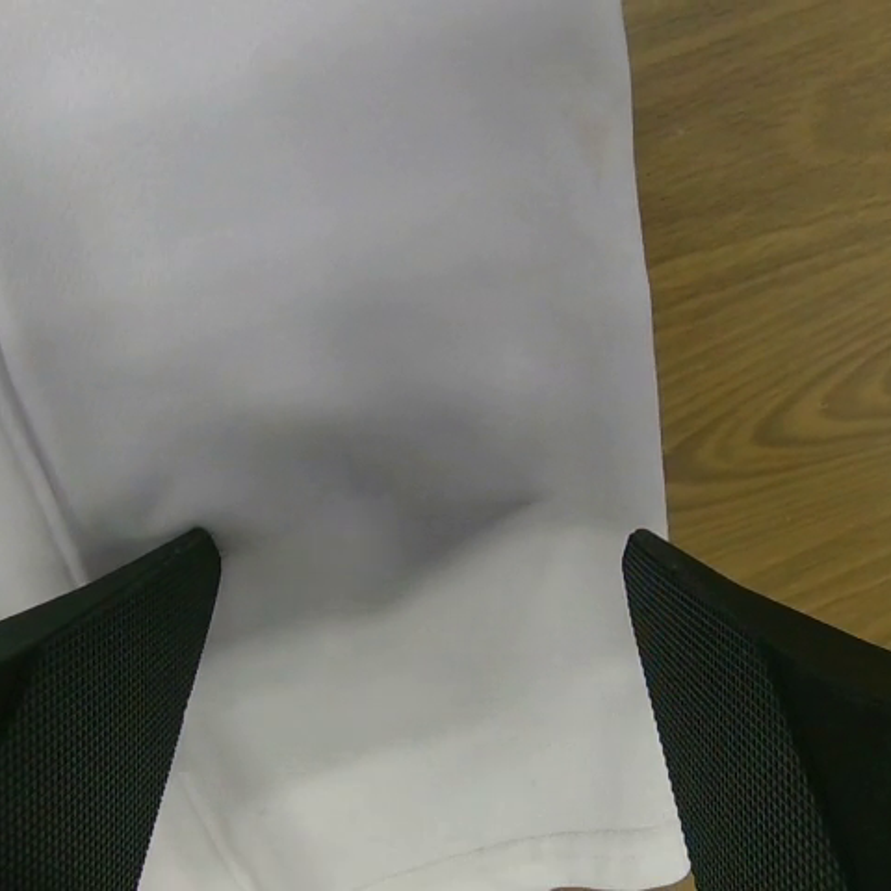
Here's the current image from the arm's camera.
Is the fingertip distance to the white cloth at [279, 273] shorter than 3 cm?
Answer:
No.
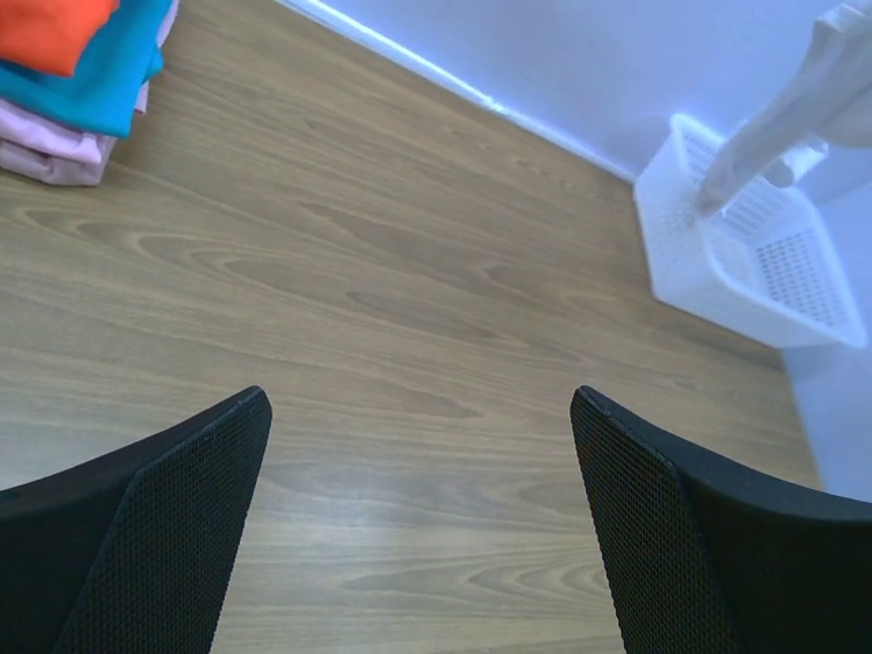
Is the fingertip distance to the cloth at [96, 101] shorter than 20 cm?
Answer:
No.
